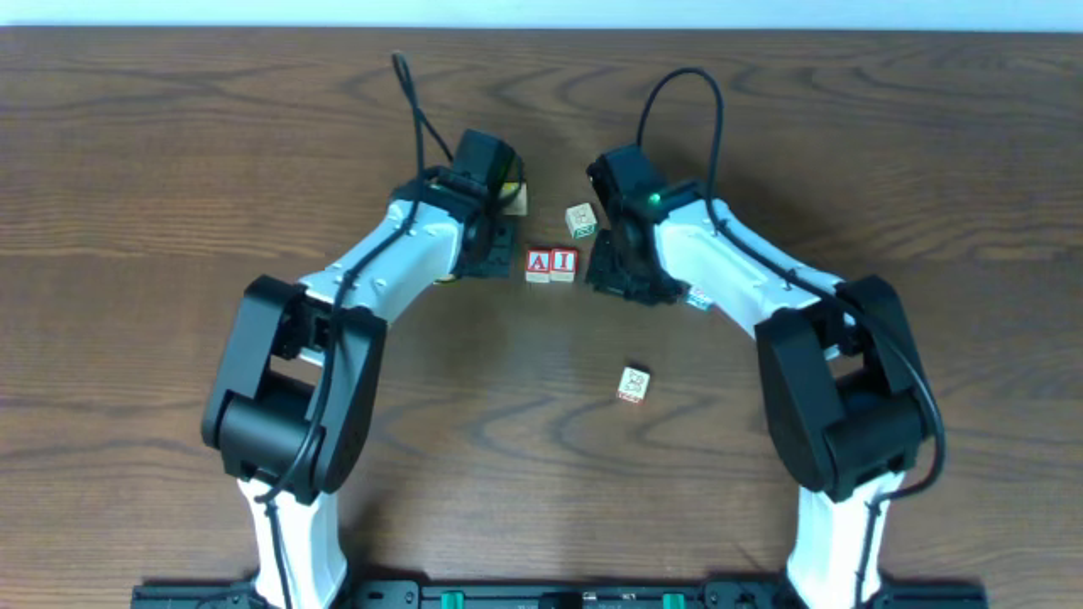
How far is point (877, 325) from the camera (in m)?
0.500
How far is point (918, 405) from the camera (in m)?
0.513
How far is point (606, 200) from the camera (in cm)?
77.3
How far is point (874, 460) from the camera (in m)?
0.511
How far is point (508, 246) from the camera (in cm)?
85.7
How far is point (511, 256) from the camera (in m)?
0.856
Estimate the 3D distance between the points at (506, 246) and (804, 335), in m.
0.427
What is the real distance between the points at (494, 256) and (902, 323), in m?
0.461
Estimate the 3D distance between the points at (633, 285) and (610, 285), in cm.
3.0
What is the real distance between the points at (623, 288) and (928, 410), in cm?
38.5
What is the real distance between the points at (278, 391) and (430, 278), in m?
0.173
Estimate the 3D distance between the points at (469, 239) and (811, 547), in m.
0.387
